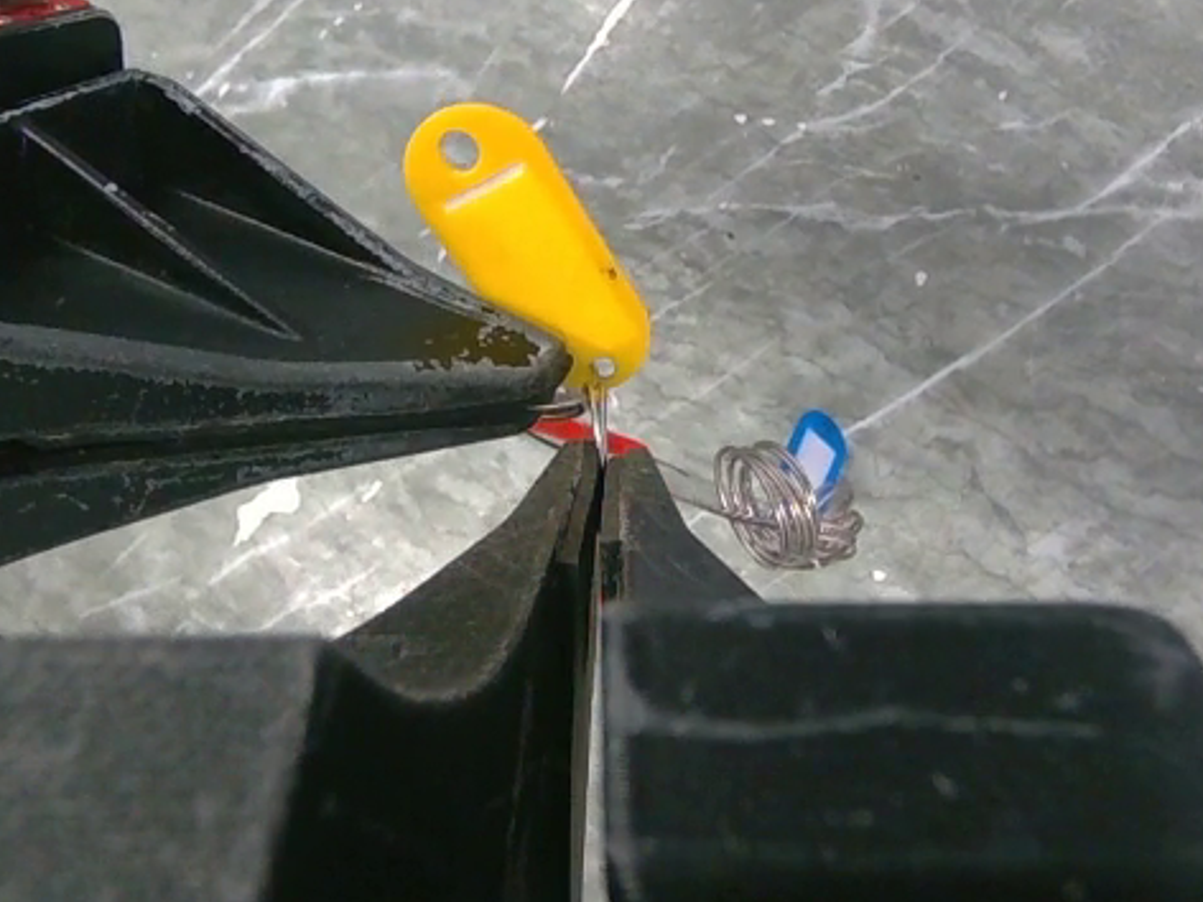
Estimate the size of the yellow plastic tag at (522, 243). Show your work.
Real size ≈ 4.8 cm
Edges: (440, 110), (611, 385)
Apparent size = sqrt((611 - 440)^2 + (385 - 110)^2) = 324 px
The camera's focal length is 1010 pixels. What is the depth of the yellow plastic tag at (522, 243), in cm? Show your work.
Depth = focal length * real size / apparent size = 1010 * 4.8 / 324 = 15.0 cm
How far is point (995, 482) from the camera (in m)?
0.350
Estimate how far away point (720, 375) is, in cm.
37.7
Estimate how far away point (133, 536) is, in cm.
42.1
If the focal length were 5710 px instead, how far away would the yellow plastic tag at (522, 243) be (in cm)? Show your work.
Depth = focal length * real size / apparent size = 5710 * 4.8 / 324 = 84.6 cm
